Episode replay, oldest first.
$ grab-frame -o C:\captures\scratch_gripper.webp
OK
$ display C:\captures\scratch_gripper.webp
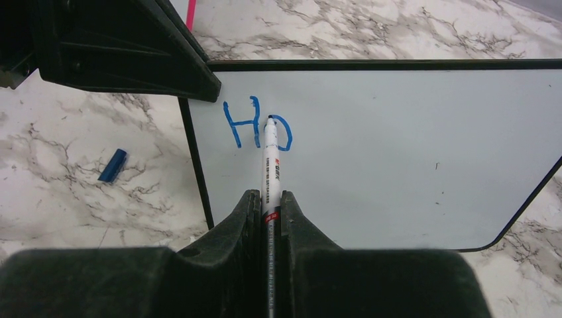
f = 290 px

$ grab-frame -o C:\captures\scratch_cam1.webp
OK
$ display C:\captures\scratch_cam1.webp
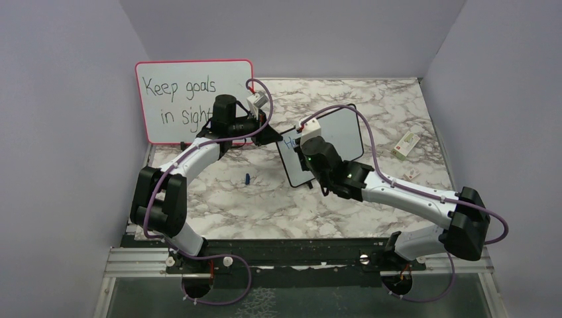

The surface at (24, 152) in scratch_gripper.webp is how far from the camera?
The z-distance from the camera to the surface at (24, 152) in scratch_gripper.webp is 0.328 m.
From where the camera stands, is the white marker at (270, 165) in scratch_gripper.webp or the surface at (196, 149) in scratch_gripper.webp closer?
Of the white marker at (270, 165) in scratch_gripper.webp and the surface at (196, 149) in scratch_gripper.webp, the camera is closer to the white marker at (270, 165) in scratch_gripper.webp.
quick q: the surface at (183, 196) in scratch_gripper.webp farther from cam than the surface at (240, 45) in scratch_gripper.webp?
No.
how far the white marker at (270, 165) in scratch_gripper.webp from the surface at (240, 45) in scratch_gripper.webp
The actual distance between the white marker at (270, 165) in scratch_gripper.webp and the surface at (240, 45) in scratch_gripper.webp is close to 0.295 m.
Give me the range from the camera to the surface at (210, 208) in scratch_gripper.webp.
The distance between the lens and the surface at (210, 208) in scratch_gripper.webp is 0.245 m.
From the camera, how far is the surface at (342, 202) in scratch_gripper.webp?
The surface at (342, 202) in scratch_gripper.webp appears at a camera distance of 0.249 m.
